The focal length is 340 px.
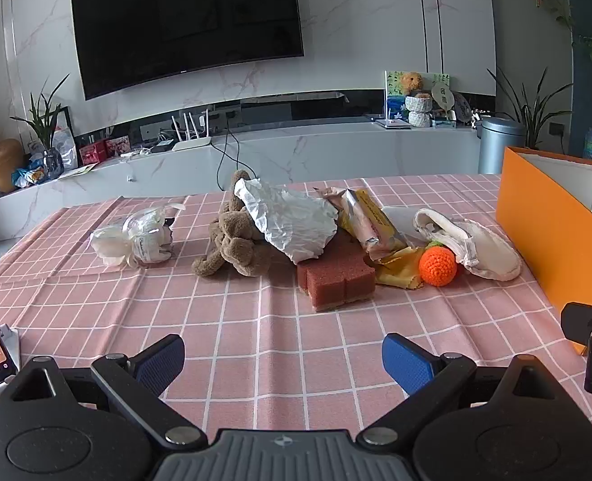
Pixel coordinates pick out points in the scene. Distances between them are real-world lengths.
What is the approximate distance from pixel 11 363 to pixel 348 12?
188.8 centimetres

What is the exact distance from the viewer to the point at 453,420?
6.0cm

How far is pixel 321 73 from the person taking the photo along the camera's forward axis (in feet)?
5.31

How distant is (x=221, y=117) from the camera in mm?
1681

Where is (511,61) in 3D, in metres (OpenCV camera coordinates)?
(1.358, -1.139, 1.567)

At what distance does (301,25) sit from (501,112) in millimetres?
1310

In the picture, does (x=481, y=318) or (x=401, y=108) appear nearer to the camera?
(x=481, y=318)

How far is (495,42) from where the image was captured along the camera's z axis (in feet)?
4.98

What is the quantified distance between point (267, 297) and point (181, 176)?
55.27 inches

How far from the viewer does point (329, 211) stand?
1.268 feet

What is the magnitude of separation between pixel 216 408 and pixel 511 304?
0.990ft

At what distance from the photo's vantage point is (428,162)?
5.305ft

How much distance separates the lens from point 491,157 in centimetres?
143.2

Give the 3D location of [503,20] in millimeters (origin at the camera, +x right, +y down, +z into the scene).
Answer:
(1287, -1377, 1442)

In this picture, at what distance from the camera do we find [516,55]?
1.54 meters

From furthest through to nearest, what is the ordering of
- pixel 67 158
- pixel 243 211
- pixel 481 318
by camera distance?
pixel 67 158, pixel 243 211, pixel 481 318

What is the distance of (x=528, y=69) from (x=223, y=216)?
2.29m

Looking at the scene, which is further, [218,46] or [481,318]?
[218,46]

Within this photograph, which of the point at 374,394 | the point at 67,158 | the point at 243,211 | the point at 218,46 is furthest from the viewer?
the point at 67,158

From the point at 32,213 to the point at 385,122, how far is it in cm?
211.3

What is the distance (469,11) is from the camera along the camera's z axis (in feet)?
4.66

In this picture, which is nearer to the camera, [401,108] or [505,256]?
[505,256]

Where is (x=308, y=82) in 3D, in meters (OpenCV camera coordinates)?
(0.071, -0.838, 1.639)
